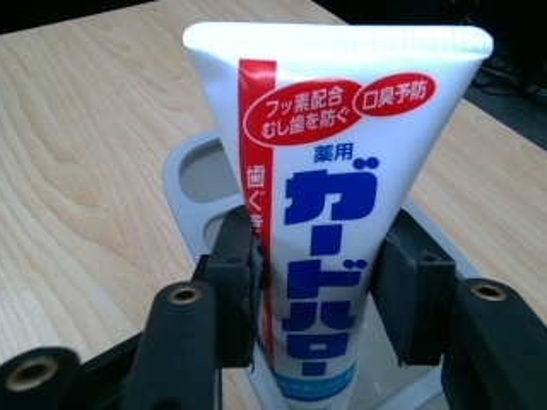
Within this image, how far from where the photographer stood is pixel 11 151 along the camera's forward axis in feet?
0.953

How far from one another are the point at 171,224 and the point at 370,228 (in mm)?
200

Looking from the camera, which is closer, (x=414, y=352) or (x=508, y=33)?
(x=414, y=352)

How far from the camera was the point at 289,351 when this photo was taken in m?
0.097

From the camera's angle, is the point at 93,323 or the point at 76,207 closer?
the point at 93,323

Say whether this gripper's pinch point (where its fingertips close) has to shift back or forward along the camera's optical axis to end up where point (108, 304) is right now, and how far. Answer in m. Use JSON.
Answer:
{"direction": "forward", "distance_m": 0.108}

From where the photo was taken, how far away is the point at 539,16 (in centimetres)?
148.7

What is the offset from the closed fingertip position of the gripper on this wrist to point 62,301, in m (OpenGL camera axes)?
(-0.136, -0.048, -0.108)

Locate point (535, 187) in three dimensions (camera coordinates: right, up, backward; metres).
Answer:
(0.215, 0.015, -0.297)

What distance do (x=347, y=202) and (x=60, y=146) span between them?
0.292 metres

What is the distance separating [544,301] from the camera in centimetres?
23.5

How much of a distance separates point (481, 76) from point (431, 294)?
1855 millimetres

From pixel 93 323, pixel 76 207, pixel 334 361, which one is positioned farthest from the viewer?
pixel 76 207

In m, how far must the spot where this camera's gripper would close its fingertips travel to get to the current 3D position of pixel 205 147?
0.060

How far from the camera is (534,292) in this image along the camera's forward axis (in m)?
0.238

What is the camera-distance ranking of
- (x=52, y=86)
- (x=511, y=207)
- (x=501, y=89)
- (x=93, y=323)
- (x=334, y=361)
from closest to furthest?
1. (x=334, y=361)
2. (x=93, y=323)
3. (x=511, y=207)
4. (x=52, y=86)
5. (x=501, y=89)

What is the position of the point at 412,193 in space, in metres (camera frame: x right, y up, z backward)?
(0.108, 0.009, -0.285)

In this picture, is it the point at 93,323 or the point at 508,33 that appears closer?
the point at 93,323

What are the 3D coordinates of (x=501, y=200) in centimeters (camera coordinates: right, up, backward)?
(18.0, 0.3, -28.6)

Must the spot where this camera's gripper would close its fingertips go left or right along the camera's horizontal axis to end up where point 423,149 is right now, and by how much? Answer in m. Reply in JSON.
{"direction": "right", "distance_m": 0.017}

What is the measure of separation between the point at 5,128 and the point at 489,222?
388 mm

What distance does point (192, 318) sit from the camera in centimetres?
6.4

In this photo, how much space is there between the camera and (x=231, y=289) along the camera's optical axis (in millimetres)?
74

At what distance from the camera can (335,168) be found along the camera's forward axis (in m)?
0.070

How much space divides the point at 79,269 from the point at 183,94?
0.186 meters

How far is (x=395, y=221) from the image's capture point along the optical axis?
3.49 inches

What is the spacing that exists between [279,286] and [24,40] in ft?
1.431
